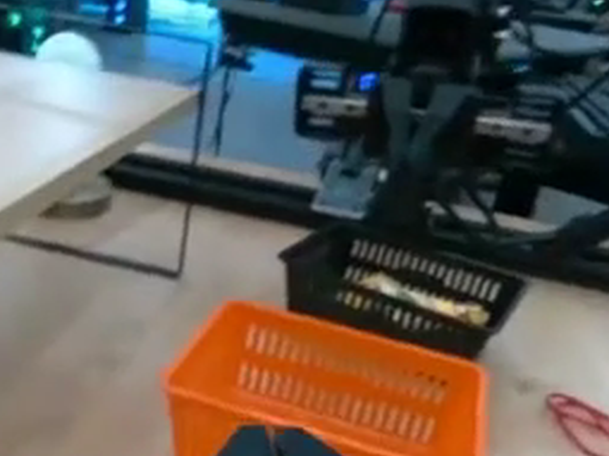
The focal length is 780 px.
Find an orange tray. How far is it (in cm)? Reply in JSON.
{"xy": [275, 368], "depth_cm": 46.4}
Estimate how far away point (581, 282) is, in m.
0.72
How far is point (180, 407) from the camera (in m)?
0.37
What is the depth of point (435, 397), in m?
0.44
